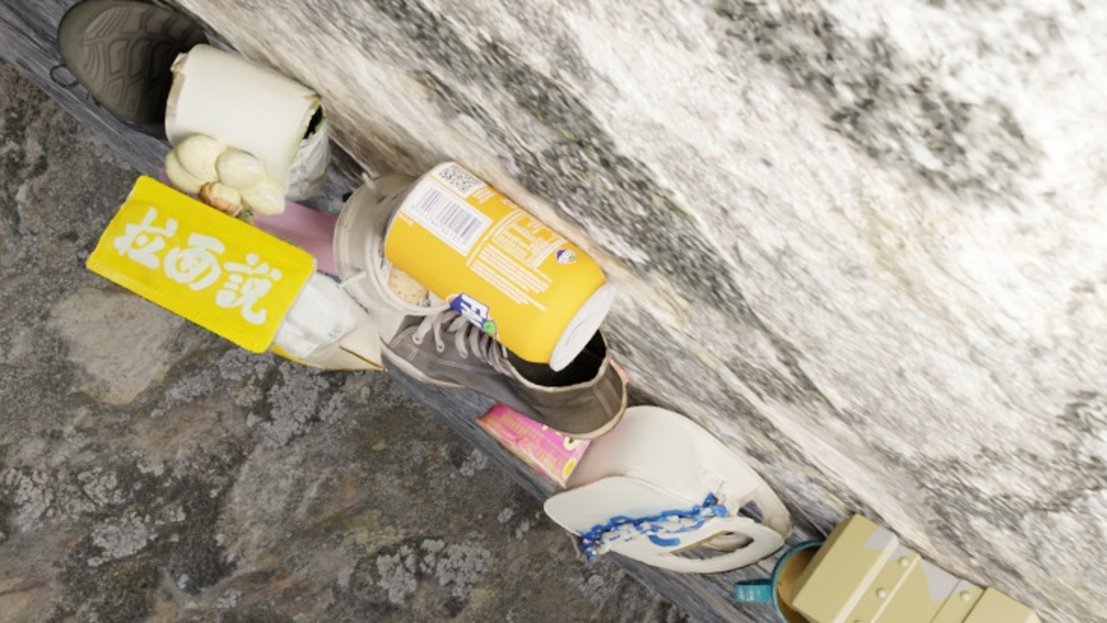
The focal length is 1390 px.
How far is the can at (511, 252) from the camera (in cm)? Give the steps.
Opposite edges: (403, 200), (594, 335)
Real size ≈ 15.2 cm
Apparent size = √((594 - 403)² + (335 - 200)²) = 234 px
Depth = focal length · real size / apparent size = 1390 · 15.2 / 234 = 90.3 cm
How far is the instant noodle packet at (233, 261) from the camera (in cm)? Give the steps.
Opposite edges: (104, 229), (381, 367)
Real size ≈ 23.9 cm
Apparent size = √((381 - 104)² + (367 - 229)²) = 309 px
Depth = focal length · real size / apparent size = 1390 · 23.9 / 309 = 107.5 cm
